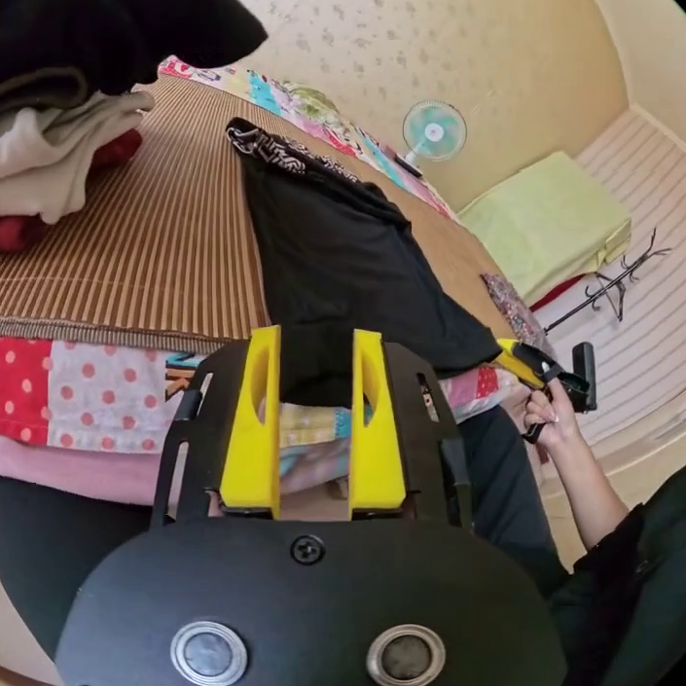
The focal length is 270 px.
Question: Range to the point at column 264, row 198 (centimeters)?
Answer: 31.3 centimeters

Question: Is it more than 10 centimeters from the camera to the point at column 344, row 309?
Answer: Yes

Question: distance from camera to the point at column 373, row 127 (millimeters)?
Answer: 1297 millimeters

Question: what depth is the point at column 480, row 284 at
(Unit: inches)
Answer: 31.6 inches

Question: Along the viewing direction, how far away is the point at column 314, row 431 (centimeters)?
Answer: 21.7 centimeters

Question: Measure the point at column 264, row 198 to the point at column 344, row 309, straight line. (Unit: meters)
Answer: 0.182 meters

